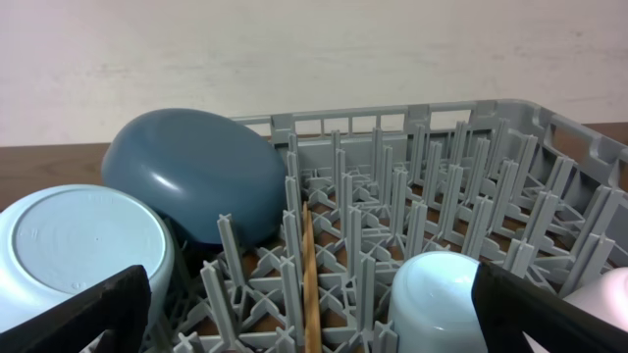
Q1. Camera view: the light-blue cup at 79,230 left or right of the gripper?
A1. left

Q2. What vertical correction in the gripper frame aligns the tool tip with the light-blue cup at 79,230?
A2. down by 0.040m

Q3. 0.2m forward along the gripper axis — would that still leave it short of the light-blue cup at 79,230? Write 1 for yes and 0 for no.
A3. 0

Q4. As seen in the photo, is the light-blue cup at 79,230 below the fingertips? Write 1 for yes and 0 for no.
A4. 0

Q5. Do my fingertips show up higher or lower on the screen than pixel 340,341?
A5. higher

